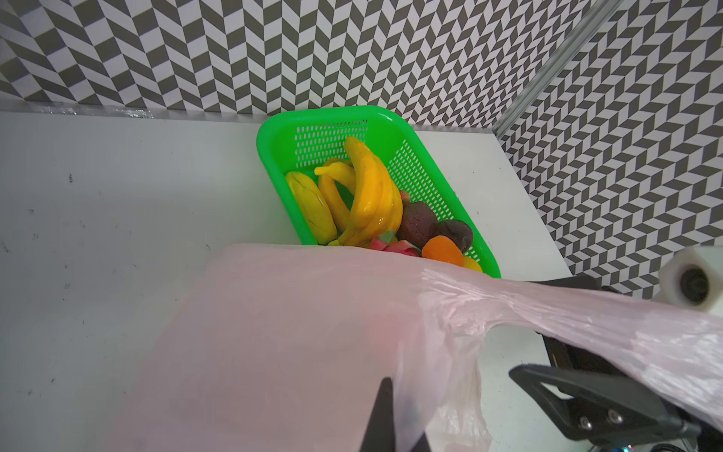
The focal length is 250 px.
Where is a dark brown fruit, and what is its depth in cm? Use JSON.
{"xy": [455, 229], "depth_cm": 38.8}
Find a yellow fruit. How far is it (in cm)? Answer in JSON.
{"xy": [305, 190], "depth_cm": 39.7}
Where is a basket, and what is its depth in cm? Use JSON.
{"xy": [302, 137], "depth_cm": 40.2}
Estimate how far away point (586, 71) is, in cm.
58.8
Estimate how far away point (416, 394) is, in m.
0.095
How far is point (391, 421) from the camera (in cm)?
6.9
